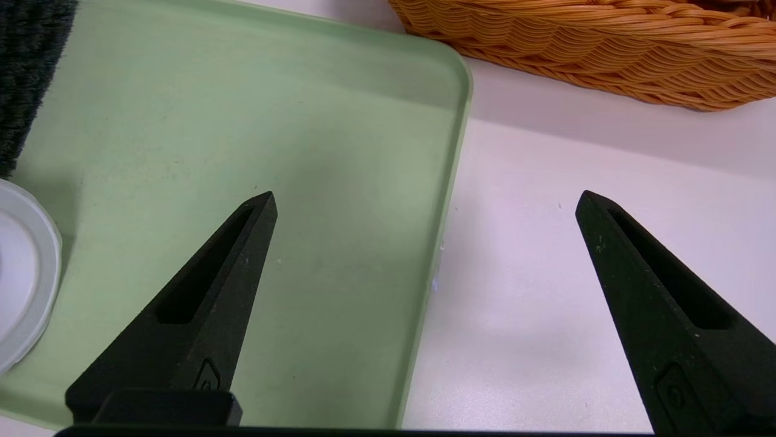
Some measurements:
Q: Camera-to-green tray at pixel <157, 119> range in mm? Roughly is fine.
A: approximately 252 mm
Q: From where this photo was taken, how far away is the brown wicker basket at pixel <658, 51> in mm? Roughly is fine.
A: approximately 200 mm
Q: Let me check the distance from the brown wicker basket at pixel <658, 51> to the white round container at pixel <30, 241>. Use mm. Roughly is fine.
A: approximately 334 mm
